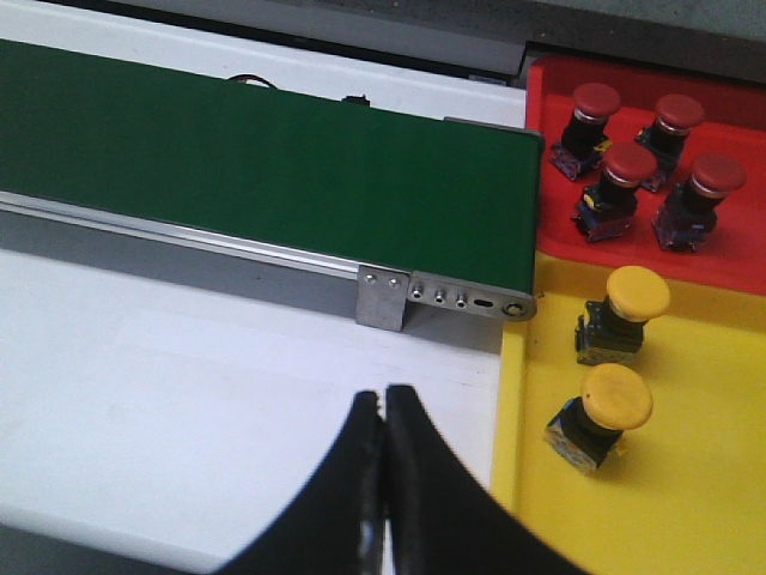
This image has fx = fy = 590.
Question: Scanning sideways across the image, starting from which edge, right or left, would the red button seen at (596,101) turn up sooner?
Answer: right

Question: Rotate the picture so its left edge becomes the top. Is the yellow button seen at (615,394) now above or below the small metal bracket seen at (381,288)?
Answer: below

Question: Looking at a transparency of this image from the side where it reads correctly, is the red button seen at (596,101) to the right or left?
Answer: right

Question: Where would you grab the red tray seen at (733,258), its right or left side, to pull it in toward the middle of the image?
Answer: left

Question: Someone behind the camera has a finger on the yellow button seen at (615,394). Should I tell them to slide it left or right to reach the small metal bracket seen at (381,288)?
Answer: left

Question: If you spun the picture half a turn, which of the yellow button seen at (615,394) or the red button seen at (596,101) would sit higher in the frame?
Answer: the yellow button

